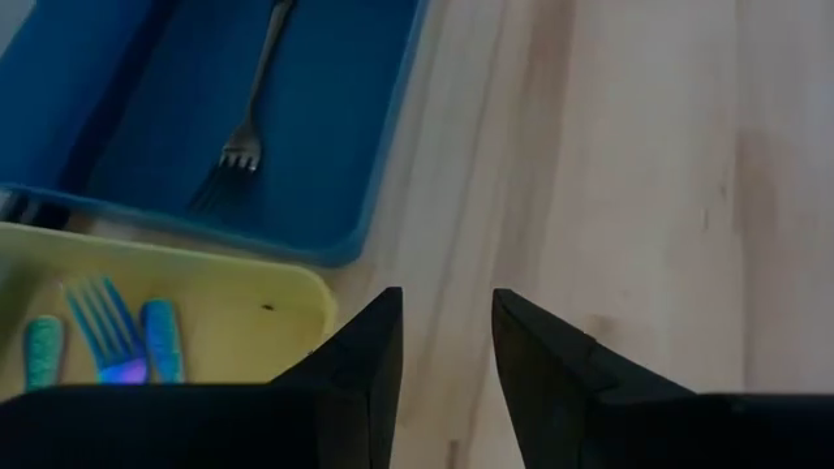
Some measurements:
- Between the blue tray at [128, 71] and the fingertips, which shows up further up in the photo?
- The blue tray at [128, 71]
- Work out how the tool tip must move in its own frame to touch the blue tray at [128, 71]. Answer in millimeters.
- 191 mm to the left, 65 mm up and 181 mm forward
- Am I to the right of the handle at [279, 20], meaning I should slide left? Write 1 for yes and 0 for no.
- 1
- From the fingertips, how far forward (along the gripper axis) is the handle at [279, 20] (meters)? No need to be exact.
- About 0.22 m
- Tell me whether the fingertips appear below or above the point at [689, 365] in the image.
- Above
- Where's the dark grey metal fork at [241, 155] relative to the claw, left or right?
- Left
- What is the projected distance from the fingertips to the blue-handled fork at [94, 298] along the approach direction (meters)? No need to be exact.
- About 0.10 m
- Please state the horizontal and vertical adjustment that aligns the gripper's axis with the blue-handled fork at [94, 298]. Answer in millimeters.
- 185 mm to the left and 51 mm down
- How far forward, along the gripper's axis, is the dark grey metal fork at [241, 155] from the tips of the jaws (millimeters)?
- About 153 mm
